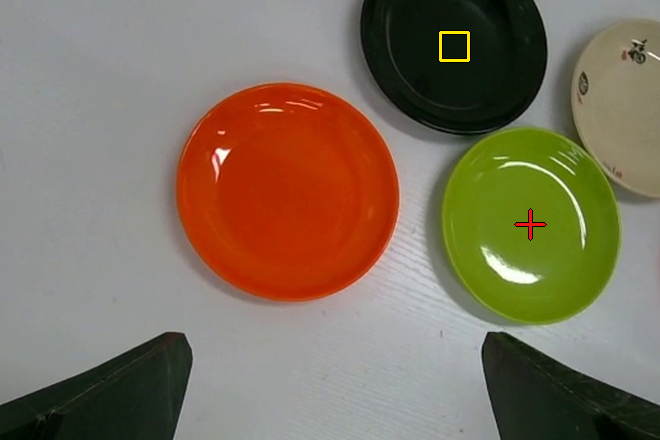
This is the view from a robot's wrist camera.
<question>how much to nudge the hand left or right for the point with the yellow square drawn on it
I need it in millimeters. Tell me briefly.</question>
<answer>Approximately 85 mm to the right.</answer>
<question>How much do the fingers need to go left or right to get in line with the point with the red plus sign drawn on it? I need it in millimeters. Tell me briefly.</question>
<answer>Should be 145 mm to the right.</answer>
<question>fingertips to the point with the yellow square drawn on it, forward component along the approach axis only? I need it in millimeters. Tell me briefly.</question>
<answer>302 mm or so.</answer>
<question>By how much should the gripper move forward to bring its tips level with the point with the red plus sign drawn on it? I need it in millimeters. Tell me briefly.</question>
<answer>201 mm along the approach axis.</answer>
